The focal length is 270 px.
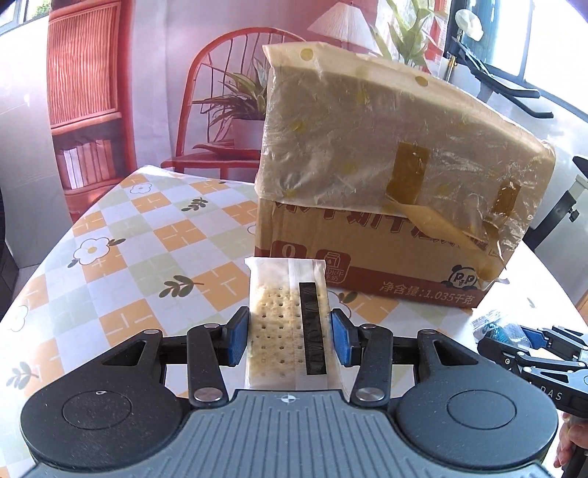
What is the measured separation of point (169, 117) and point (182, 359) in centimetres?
63.0

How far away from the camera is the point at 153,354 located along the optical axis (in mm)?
77

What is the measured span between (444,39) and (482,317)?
1.05 meters

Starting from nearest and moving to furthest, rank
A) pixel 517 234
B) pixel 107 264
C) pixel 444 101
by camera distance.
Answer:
pixel 444 101 < pixel 517 234 < pixel 107 264

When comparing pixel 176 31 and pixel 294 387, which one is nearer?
pixel 294 387

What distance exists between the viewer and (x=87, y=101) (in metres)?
0.41

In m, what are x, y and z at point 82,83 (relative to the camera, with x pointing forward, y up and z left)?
(0.379, 0.353, 0.440)

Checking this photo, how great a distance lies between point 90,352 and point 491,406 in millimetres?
282

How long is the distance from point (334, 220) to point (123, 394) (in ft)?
0.73

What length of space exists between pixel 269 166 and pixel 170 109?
48.0cm

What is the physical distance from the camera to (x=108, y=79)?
41.1cm

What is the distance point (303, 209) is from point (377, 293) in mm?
132

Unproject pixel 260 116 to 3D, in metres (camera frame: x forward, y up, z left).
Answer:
(0.656, 0.346, 0.074)

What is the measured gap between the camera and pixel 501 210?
21.0 cm

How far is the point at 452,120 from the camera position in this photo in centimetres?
17.2

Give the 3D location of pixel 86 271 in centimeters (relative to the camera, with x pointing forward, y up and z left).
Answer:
(26.5, -2.7, 24.4)

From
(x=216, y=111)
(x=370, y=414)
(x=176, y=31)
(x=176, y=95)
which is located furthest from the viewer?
(x=216, y=111)

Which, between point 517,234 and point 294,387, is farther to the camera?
point 517,234

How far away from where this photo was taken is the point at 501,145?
0.568 ft

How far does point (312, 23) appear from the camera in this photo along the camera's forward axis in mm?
533

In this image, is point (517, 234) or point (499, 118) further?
point (517, 234)

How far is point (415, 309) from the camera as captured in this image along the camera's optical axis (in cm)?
29.2

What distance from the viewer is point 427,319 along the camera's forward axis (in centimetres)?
28.3
